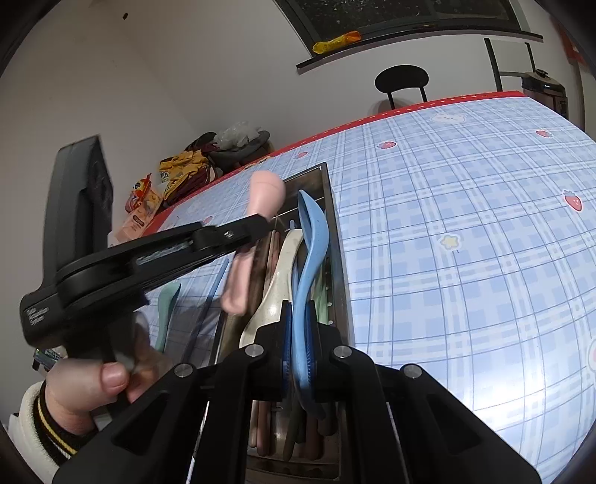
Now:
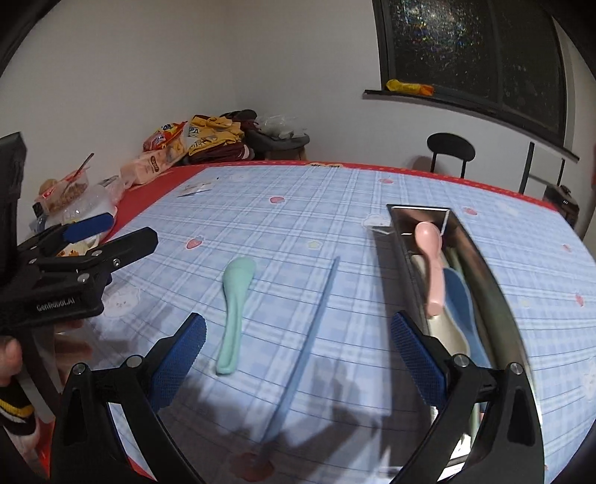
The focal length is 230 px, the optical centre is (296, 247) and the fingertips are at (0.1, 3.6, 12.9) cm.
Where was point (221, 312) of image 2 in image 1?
[158, 328]
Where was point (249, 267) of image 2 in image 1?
[171, 289]
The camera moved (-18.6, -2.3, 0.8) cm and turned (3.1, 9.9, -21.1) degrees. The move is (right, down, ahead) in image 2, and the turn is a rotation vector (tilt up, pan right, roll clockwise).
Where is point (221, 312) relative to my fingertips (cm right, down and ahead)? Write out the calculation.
Match in image 1: (158, 328)
Lens distortion: too large to triangulate
Depth: about 21.3 cm
Right of the camera: about -7.5 cm
Down from the camera: about 6.5 cm
Offset = (right, down, depth) - fingertips = (-7.5, 6.5, 21.3) - (0.1, 3.6, 12.9) = (-7.6, 2.9, 8.4) cm
Between the fingers? no
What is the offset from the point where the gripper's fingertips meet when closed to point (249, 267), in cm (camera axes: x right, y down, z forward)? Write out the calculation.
Match in image 1: (171, 289)
Lens distortion: too large to triangulate
Depth: about 25.6 cm
Right of the camera = (x - centre x) * depth / focal length = (249 - 296) * 25.6 / 230 = -5.2 cm
Down from the camera = (y - centre y) * depth / focal length = (267 - 247) * 25.6 / 230 = 2.2 cm
Offset = (right, down, depth) - fingertips = (-5.2, 2.2, 25.6) - (0.1, 3.6, 12.9) = (-5.3, -1.4, 12.7) cm
Between the fingers? no
